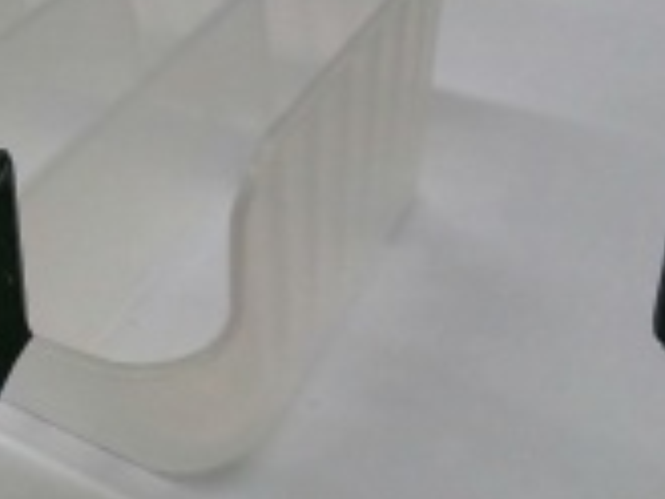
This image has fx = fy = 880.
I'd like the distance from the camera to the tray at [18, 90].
9.7 inches.
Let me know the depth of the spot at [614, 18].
13.5 inches.
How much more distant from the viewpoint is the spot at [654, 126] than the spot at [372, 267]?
1.6 inches.
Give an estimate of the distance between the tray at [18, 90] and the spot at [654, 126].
7.9 inches.
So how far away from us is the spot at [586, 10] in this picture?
13.7 inches.
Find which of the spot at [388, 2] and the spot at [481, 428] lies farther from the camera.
The spot at [481, 428].
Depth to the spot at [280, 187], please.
6.4 inches.
